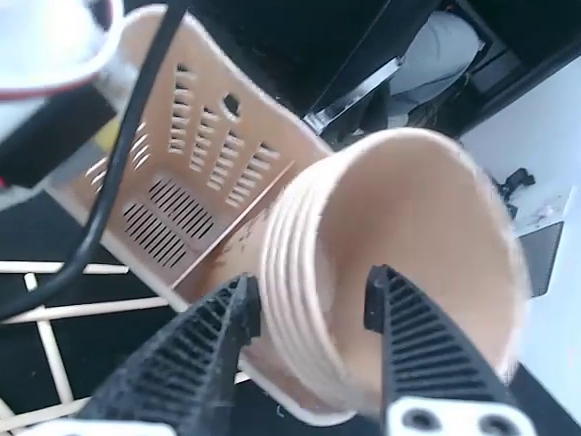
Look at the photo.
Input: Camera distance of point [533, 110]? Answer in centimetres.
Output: ~152.4 cm.
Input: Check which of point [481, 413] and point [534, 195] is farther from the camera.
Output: Point [534, 195].
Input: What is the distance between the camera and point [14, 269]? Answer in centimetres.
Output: ~25.1 cm.
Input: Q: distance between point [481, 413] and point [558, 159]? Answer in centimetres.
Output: ~156.4 cm.
